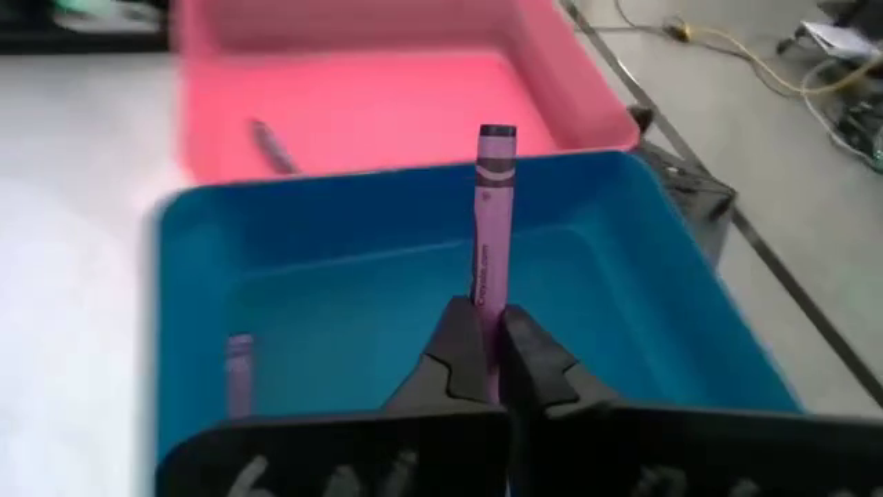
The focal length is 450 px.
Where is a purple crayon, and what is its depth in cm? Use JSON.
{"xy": [494, 164], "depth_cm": 10.2}
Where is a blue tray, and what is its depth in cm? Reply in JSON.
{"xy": [318, 264], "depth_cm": 26.9}
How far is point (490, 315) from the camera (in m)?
0.10
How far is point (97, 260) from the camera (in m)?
0.24
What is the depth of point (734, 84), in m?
2.21
